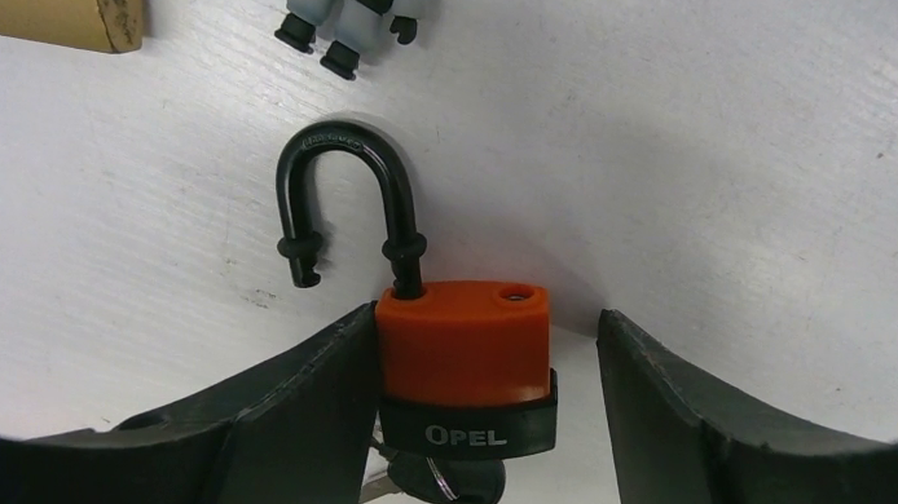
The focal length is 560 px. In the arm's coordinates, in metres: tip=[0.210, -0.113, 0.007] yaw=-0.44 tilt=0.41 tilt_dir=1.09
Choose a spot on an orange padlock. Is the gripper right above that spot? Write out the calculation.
Orange padlock: pixel (462, 330)
Spot straight below the gripper: (491, 317)
Offset right in the image ≈ -0.005 m
Offset up in the image ≈ 0.011 m (measured in the arm's xy plane; from this camera angle, the point appears below the landing spot)
Image right, in the arm's axes = (cos(yaw), sin(yaw)) = (cos(-0.44), sin(-0.44)) = (0.905, -0.426)
Image up, in the arm's axes = (-sin(yaw), cos(yaw)) = (0.426, 0.905)
Move = offset right × image right + offset up × image up = -0.005 × (0.905, -0.426) + 0.011 × (0.426, 0.905) = (0.000, 0.012) m
Target = tip + move = (0.210, -0.113) + (0.000, 0.012) = (0.210, -0.101) m
Distance to move = √(0.000² + 0.012²) = 0.012 m
Lined up (within 0.02 m)? 0.012 < 0.02, so yes
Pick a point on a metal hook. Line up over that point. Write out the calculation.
Metal hook: pixel (329, 136)
Spot straight below the gripper: (491, 317)
Offset right in the image ≈ -0.035 m
Offset up in the image ≈ 0.050 m
Image right, in the arm's axes = (cos(yaw), sin(yaw)) = (cos(-0.44), sin(-0.44)) = (0.905, -0.426)
Image up, in the arm's axes = (-sin(yaw), cos(yaw)) = (0.426, 0.905)
Move = offset right × image right + offset up × image up = -0.035 × (0.905, -0.426) + 0.050 × (0.426, 0.905) = (-0.010, 0.060) m
Target = tip + move = (0.210, -0.113) + (-0.010, 0.060) = (0.200, -0.053) m
Distance to move = √((-0.010)² + 0.060²) = 0.061 m
Lined up to begin with (within 0.02 m)? 0.061 ≥ 0.02, so no
